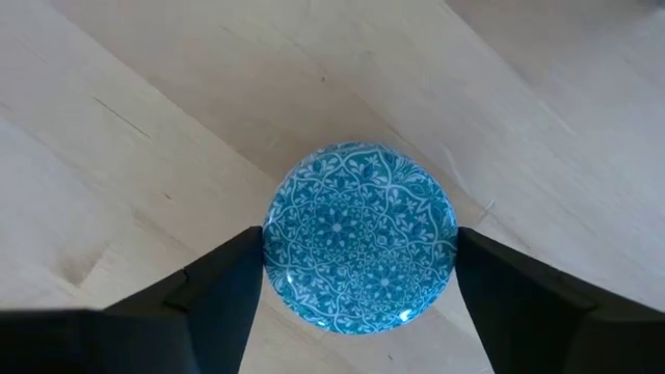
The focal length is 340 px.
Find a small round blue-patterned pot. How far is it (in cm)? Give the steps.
Pixel: (361, 224)
Endpoints: (360, 142), (360, 334)
Size in the image = 334 - 142 = 192 px
True size ≈ 5.9 cm
Depth = focal length · true size / size in the image = 340 · 5.9 / 192 = 10.4 cm
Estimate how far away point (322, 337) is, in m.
0.155
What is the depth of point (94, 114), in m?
0.131
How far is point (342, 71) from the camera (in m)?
0.127
